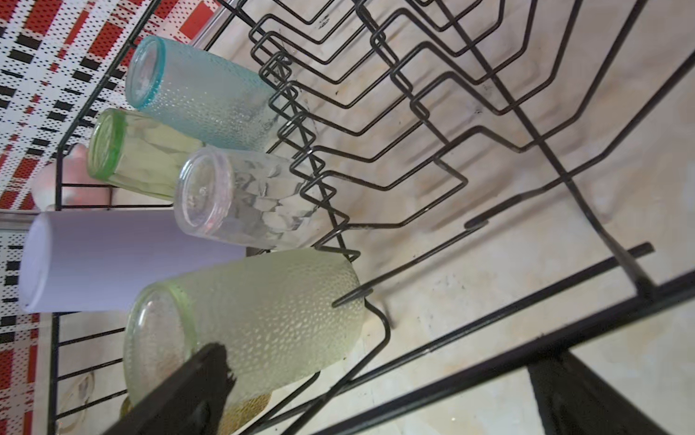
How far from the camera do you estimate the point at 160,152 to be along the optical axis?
0.301m

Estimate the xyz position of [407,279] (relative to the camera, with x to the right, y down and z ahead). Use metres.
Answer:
(0.045, 0.042, 0.232)

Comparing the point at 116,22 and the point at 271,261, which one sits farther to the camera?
the point at 116,22

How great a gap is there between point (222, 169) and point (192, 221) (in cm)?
4.1

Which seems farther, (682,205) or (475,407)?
(475,407)

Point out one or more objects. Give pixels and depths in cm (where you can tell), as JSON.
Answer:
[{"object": "black wire dish rack", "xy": [652, 297]}, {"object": "frosted cup", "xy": [265, 321], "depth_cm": 16.1}]

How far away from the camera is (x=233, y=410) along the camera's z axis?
0.871ft

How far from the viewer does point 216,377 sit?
92mm

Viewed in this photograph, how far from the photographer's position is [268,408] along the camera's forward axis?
1.003 feet

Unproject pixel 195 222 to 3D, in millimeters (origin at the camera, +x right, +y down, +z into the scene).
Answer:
(-98, 2, 219)

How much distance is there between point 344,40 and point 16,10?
464 millimetres

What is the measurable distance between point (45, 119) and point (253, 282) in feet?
2.229

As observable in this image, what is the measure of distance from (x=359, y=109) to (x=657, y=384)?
25.0cm

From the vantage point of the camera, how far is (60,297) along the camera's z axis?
22.0 centimetres

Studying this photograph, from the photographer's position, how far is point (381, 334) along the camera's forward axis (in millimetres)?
243

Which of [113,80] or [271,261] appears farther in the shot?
[113,80]

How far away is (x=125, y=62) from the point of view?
539mm

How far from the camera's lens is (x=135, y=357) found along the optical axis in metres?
0.165
